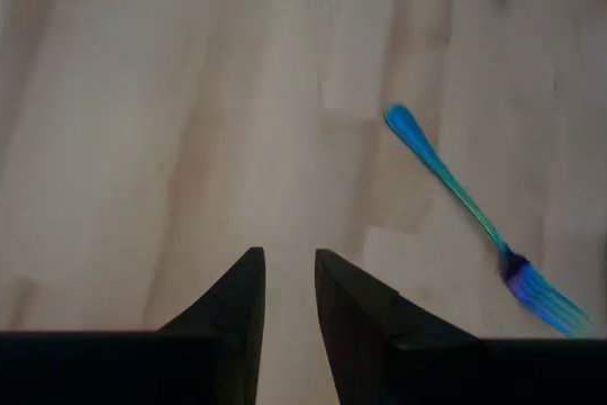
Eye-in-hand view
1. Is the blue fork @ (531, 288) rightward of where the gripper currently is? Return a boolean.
True
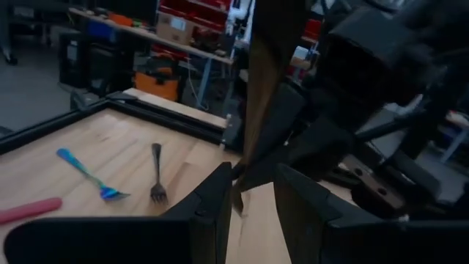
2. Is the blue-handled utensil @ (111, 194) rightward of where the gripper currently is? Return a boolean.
False
